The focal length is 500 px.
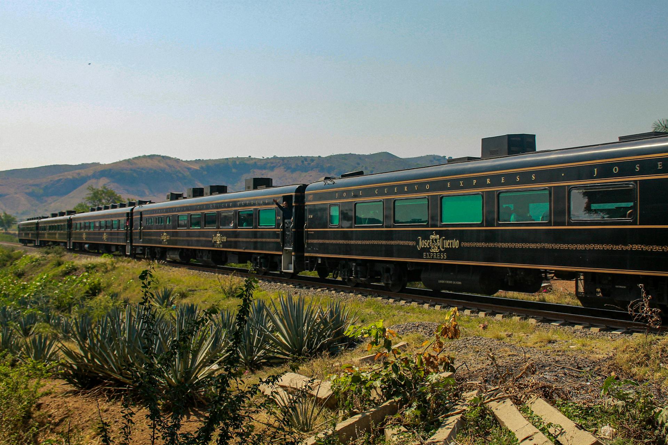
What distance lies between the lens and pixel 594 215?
9.15 meters

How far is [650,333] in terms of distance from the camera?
776 cm

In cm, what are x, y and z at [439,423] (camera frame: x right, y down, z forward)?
(96, 184, 455)

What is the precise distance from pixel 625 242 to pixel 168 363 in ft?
25.5

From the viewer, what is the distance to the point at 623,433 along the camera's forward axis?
404 centimetres

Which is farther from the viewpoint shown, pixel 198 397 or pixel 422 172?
pixel 422 172

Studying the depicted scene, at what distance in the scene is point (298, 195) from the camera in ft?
55.9

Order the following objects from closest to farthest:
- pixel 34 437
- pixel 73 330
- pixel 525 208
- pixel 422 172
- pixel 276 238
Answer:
pixel 34 437
pixel 73 330
pixel 525 208
pixel 422 172
pixel 276 238

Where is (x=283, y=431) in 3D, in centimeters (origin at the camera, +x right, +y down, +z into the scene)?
(-47, 194, 462)

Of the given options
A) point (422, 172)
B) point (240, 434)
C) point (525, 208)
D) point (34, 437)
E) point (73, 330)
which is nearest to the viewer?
point (240, 434)

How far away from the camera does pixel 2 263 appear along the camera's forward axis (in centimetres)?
3328

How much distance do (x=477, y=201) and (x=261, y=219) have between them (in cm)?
959

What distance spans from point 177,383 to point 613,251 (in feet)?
25.0

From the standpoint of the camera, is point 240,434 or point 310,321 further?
point 310,321

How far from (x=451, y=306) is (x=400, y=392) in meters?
6.46

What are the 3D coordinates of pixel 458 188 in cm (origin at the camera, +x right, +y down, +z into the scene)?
(285, -79, 1144)

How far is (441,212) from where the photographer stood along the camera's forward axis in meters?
11.8

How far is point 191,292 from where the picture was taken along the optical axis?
52.4ft

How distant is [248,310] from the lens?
460cm

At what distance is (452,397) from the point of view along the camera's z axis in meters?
4.97

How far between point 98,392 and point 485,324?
6092mm

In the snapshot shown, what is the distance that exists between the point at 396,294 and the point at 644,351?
24.2 ft
